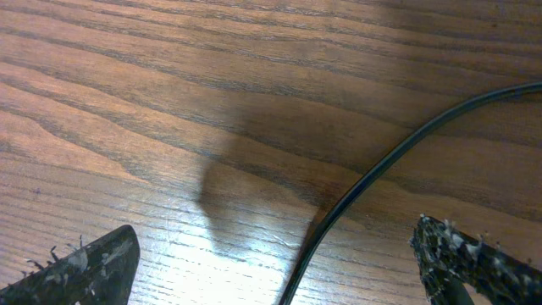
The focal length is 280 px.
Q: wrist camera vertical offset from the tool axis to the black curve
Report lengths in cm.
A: 4.7 cm up
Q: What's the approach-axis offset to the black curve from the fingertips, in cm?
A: 4.2 cm
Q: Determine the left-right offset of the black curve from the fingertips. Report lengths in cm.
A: 10.2 cm to the right
